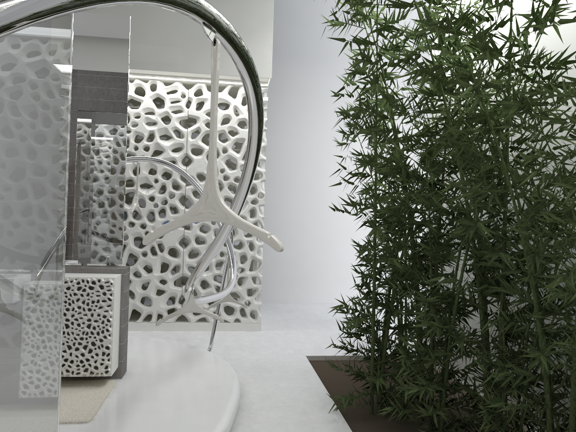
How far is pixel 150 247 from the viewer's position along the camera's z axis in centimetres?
620

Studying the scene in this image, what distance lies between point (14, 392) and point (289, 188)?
705 cm

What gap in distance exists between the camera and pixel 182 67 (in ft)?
19.2

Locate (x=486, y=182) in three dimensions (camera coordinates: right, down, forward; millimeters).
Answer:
(1140, -192, 2859)

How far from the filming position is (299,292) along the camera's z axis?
870cm

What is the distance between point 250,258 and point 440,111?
371 centimetres

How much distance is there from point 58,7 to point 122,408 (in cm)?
292

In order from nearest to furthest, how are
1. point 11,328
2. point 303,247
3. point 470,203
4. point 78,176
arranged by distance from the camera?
point 11,328, point 470,203, point 78,176, point 303,247

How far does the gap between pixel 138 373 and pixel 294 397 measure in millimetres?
1265

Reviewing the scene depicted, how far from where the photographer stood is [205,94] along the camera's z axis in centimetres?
627

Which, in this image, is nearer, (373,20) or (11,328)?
(11,328)

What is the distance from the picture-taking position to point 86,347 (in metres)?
3.80

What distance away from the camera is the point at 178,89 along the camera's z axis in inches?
247

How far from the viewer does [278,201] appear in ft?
28.4

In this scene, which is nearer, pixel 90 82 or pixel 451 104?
pixel 451 104

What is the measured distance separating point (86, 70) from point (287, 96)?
16.8 feet

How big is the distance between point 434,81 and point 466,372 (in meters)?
1.91

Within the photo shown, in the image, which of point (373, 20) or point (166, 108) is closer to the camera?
point (166, 108)

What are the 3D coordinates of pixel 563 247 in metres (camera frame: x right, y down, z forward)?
(1.36, 0.15, 2.47)

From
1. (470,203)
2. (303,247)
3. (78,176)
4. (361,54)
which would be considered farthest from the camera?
(303,247)

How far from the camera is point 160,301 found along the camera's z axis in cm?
618

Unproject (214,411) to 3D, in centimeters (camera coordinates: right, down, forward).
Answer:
(-48, 127, 324)

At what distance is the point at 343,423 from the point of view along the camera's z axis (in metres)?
3.48
